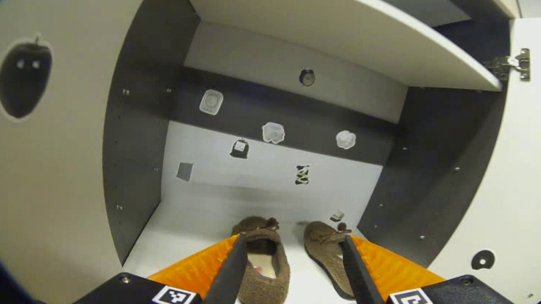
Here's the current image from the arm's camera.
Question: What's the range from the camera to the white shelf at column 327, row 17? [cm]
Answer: roughly 24.0 cm

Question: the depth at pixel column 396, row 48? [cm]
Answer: roughly 25.9 cm

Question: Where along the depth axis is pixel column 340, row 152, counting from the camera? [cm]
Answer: roughly 46.5 cm

